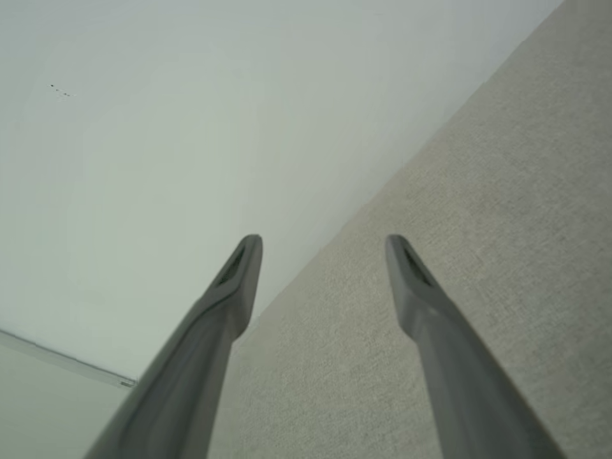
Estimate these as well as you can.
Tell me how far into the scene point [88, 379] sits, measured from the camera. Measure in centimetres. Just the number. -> 91.7
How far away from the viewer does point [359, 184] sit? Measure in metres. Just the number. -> 0.622
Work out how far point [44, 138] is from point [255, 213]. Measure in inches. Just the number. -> 16.6
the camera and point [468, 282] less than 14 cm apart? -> no
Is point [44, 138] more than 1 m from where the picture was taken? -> no
